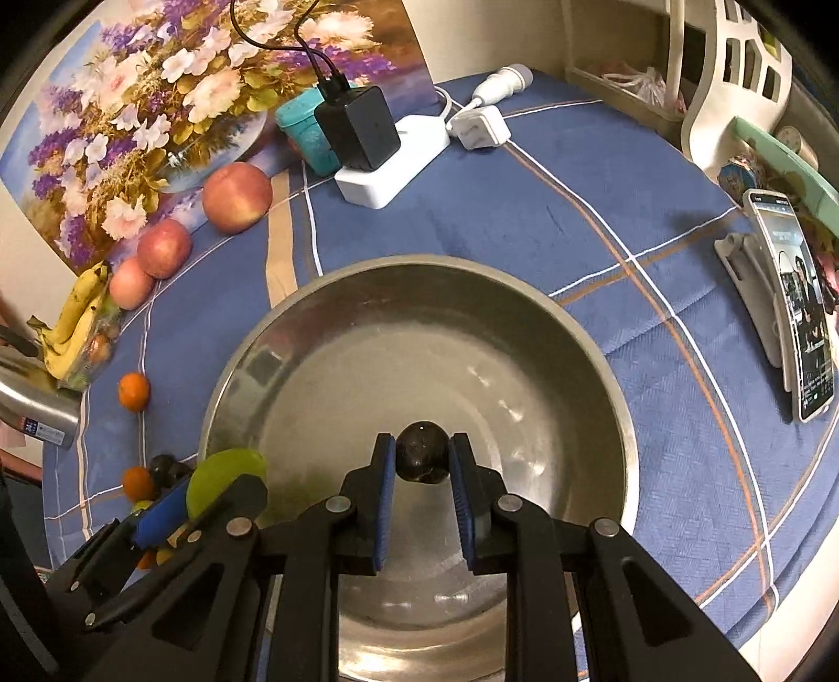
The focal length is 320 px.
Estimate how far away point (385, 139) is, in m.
0.21
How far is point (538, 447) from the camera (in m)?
0.15
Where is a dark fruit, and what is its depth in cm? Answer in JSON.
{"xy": [423, 444], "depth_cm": 12.1}
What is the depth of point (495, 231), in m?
0.20
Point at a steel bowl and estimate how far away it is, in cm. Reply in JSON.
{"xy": [386, 344], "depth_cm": 18.8}
